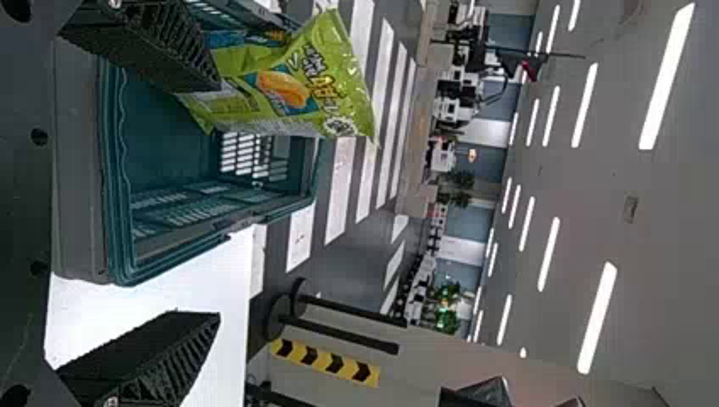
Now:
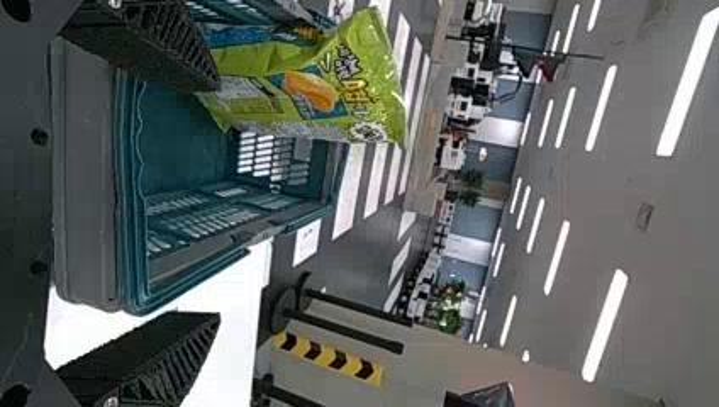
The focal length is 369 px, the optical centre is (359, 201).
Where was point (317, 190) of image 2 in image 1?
[297, 185]
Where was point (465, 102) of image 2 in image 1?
[452, 104]
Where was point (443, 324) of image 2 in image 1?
[440, 326]
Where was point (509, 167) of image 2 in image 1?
[499, 167]
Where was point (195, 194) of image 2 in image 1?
[180, 191]
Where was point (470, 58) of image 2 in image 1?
[455, 61]
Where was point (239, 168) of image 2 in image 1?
[223, 167]
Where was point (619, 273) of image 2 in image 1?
[608, 267]
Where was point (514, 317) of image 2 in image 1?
[510, 316]
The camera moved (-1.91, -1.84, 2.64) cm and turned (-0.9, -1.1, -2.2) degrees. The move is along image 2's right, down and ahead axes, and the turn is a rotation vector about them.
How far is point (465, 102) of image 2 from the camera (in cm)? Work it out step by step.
In image 1: (452, 104)
Lens distortion: small
With the camera's turn undone = (452, 104) rotated by (0.9, 1.1, 2.2) degrees = (464, 101)
Shift in x = 464 - 465 = -1 px, too small to triangulate
Depth ≈ 867.0 cm
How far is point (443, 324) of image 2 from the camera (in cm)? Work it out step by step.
In image 1: (440, 326)
Lens distortion: small
With the camera's turn undone = (440, 326) rotated by (0.9, 1.1, 2.2) degrees = (442, 323)
Shift in x = 442 - 443 = -1 px, too small to triangulate
Depth ≈ 1018.3 cm
